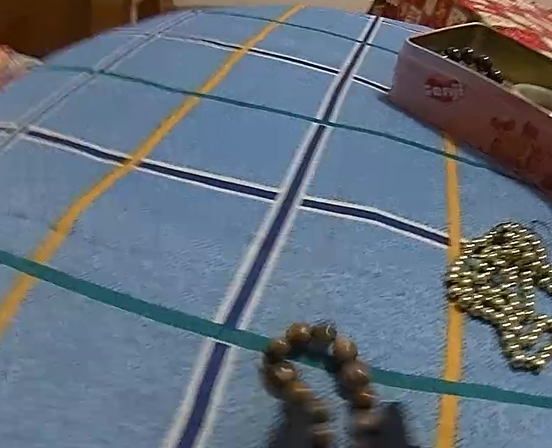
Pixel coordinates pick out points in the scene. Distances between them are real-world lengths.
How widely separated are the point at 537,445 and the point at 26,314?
0.598 ft

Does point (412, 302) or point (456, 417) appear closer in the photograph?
point (456, 417)

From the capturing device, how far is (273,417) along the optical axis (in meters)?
0.12

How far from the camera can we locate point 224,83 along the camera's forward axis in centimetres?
27.1

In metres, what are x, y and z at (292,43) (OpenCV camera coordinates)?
(0.009, -0.149, 0.329)

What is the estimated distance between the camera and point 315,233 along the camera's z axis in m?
0.18

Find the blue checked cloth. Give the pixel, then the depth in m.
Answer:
(113, 258), 0.153 m

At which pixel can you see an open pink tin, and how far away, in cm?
(510, 133), 23.2 cm

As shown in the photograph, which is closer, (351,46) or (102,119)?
(102,119)

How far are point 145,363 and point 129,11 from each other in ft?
4.58

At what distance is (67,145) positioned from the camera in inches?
7.95

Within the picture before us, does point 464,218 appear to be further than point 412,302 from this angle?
Yes

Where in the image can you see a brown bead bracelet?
[308, 341]

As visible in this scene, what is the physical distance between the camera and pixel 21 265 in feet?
0.47

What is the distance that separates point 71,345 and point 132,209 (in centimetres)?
6.6

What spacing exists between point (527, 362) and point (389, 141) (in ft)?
0.49

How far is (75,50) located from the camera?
0.957ft

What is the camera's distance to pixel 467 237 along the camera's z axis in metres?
0.19

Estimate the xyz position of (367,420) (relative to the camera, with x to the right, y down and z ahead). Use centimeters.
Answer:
(2.6, 5.6, 11.2)

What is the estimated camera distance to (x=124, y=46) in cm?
29.7
